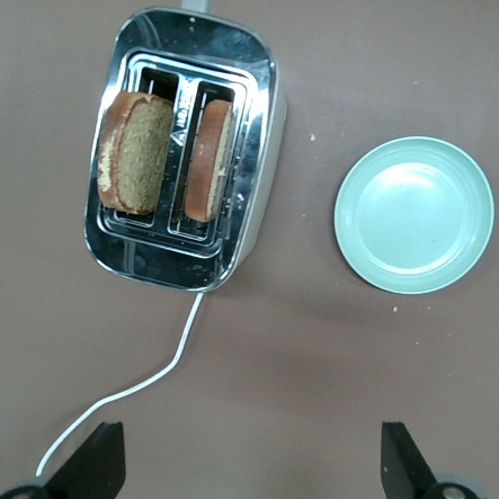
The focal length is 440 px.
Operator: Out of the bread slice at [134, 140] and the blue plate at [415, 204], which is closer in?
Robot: The bread slice
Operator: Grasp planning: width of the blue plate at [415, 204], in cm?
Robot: 19.9 centimeters
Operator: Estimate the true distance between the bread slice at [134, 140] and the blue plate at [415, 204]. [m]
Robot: 0.355 meters
